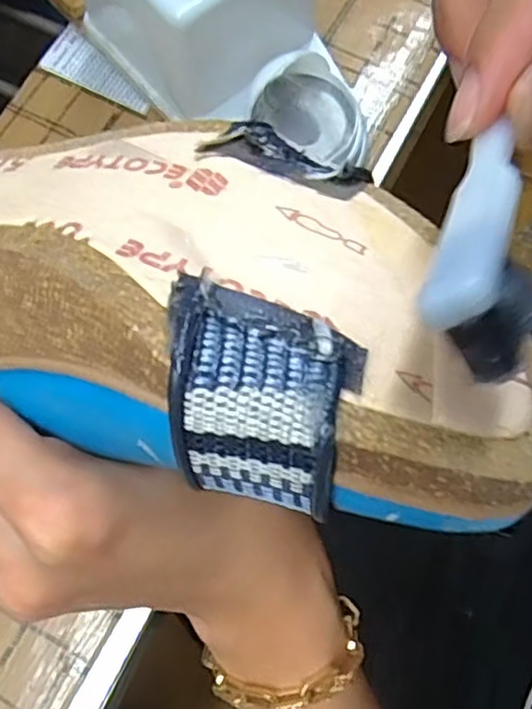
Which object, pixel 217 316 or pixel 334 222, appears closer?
pixel 217 316

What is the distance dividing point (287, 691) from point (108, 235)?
0.154 meters

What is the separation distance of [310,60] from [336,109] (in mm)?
33

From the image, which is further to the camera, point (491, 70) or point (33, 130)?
point (33, 130)

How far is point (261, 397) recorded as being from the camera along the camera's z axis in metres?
0.115

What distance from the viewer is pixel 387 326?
0.132 meters

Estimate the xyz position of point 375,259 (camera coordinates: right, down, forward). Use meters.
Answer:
(0.025, -0.021, 0.145)

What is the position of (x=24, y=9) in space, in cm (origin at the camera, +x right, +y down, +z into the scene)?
(-18.8, -27.0, 51.5)

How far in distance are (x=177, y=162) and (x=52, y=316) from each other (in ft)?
0.173

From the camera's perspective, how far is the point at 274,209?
14.9cm

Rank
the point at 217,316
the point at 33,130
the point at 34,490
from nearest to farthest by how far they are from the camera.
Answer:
1. the point at 217,316
2. the point at 34,490
3. the point at 33,130

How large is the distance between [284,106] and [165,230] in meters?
0.282

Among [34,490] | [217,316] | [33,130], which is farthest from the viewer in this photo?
[33,130]

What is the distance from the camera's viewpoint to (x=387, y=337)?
0.428ft

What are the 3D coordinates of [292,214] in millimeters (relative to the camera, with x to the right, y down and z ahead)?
(6, -32, 149)

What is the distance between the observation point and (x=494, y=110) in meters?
0.129

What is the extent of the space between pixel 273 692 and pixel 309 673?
0.55 inches

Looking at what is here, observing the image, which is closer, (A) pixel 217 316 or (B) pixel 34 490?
(A) pixel 217 316

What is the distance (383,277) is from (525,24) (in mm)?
56

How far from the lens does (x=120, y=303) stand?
0.397ft

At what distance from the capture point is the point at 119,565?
0.513 feet

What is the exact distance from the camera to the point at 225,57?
14.30 inches

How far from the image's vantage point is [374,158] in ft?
1.328
